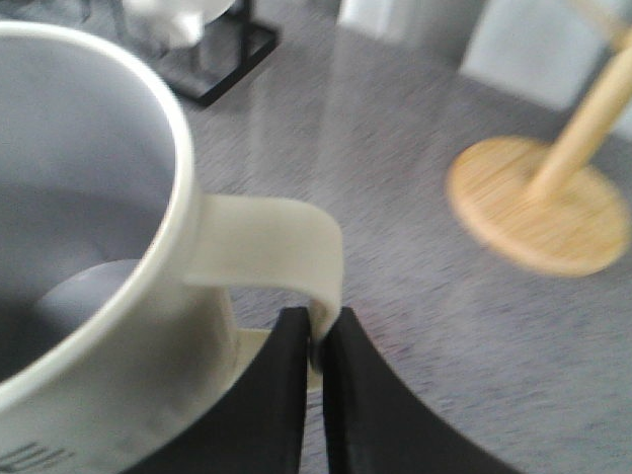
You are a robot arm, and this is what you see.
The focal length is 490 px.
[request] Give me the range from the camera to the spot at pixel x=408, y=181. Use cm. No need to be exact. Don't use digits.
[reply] Thirty-four centimetres.
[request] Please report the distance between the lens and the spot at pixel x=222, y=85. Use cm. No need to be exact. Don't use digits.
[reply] Thirty-six centimetres.
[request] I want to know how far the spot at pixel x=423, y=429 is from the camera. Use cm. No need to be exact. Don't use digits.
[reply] Seven centimetres.
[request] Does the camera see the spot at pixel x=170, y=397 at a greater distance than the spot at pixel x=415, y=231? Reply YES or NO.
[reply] NO.
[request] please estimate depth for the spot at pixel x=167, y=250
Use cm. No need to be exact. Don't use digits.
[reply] Eight centimetres.
